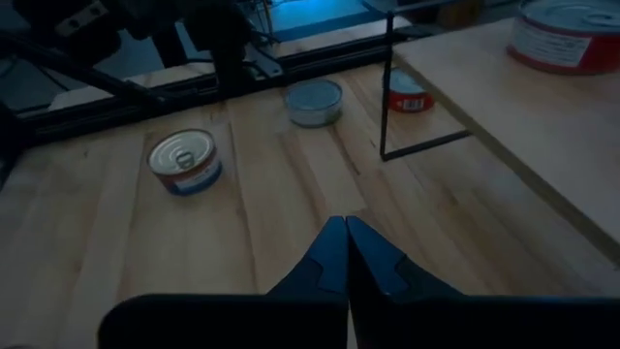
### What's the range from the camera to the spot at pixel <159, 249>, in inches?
I'd estimate 13.5 in.

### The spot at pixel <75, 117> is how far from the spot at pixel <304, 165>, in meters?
My estimate is 0.422 m.

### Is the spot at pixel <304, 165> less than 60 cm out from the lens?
yes

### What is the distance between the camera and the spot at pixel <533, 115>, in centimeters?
About 21.3 cm.

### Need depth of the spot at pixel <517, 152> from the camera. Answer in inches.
The spot at pixel <517, 152> sits about 7.6 in away.

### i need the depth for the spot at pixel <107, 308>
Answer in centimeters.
It's about 30.2 cm away.

